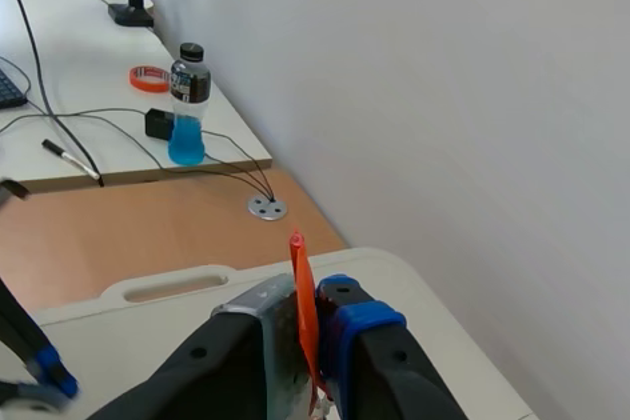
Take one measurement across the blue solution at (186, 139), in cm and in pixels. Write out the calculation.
Physical size ≈ 8.8 cm
Edges: (186, 116), (186, 164)
Size in pixels = 164 - 116 = 48 px
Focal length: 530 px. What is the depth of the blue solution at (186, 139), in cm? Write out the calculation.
Distance from the camera = focal length × physical size / size in pixels = 530 × 8.8 / 48 = 97.2 cm
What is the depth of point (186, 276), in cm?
54.1
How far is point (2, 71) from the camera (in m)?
1.008
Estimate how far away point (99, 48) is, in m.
1.210
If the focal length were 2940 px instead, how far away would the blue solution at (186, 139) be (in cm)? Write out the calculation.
Distance from the camera = focal length × physical size / size in pixels = 2940 × 8.8 / 48 = 539.0 cm
